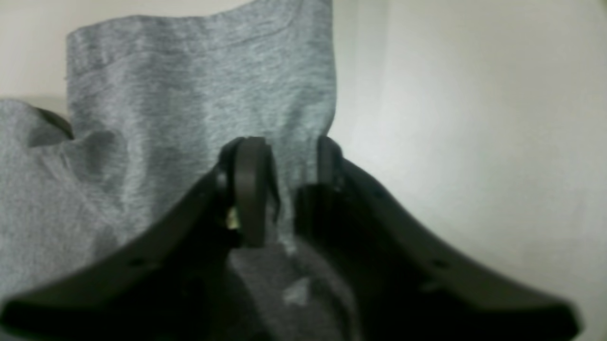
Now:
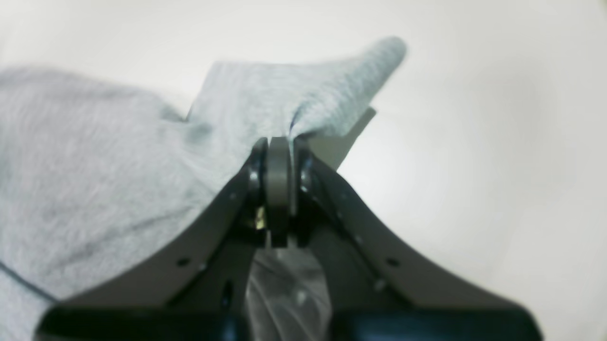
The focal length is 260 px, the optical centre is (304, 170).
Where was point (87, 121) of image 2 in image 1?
out of view
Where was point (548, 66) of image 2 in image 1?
out of view
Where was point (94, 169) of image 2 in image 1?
out of view
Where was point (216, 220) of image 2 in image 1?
on the gripper
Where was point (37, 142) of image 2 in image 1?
out of view
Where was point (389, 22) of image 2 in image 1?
out of view
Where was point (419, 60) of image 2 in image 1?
out of view
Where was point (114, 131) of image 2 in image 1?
out of view
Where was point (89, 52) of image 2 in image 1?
out of view
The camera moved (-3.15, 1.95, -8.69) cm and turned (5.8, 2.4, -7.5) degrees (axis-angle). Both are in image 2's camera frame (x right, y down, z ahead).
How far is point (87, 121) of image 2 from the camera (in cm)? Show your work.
In image 1: out of view, so can't triangulate
Depth by eye: about 22.0 cm
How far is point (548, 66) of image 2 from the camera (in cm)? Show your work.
In image 1: out of view, so can't triangulate
Depth by eye: about 16.8 cm
